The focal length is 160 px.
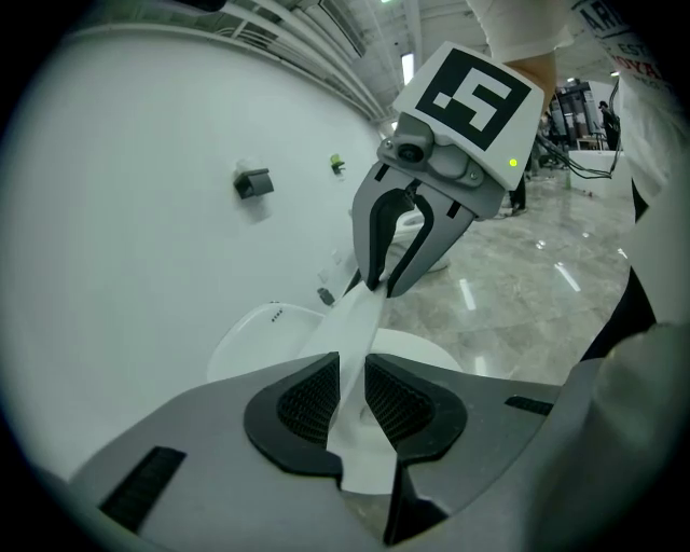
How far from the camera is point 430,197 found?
0.380 feet

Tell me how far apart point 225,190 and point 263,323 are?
69.0cm

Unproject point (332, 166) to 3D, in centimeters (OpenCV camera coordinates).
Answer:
(-16.8, -114.3, 156.5)

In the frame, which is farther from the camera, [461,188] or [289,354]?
[289,354]

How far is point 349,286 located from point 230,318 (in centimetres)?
100.7

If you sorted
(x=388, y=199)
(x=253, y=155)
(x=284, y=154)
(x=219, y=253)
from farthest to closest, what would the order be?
(x=284, y=154)
(x=253, y=155)
(x=219, y=253)
(x=388, y=199)

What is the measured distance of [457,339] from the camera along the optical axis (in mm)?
698

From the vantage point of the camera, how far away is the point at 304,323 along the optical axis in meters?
0.505

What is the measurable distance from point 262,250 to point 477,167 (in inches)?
35.12

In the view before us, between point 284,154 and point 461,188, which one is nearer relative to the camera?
point 461,188

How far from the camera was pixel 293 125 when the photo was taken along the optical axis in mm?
1108

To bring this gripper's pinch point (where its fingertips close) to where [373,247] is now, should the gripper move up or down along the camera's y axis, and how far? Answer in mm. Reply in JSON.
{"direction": "up", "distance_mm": 76}

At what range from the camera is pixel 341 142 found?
187.2 cm

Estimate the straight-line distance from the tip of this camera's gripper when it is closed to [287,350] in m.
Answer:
0.414

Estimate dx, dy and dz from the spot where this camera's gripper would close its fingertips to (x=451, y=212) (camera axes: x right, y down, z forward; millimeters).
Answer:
(73, -101, 2)

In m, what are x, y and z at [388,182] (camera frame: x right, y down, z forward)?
(0.035, -0.079, 0.129)

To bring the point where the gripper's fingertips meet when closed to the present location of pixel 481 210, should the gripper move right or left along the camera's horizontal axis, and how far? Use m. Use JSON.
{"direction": "right", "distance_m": 0.092}

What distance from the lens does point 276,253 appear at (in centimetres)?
86.9

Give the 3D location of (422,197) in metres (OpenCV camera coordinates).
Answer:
(0.061, -0.062, 0.121)

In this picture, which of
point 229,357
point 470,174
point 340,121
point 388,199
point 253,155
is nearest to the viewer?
point 470,174

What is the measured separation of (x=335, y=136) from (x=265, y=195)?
1.673 metres

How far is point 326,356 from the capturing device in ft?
0.322

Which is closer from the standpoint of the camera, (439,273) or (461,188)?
(461,188)

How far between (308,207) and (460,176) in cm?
121.0

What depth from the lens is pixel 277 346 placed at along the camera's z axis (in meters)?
0.425

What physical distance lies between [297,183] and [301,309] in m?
0.986

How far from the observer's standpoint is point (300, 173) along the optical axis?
1126 mm
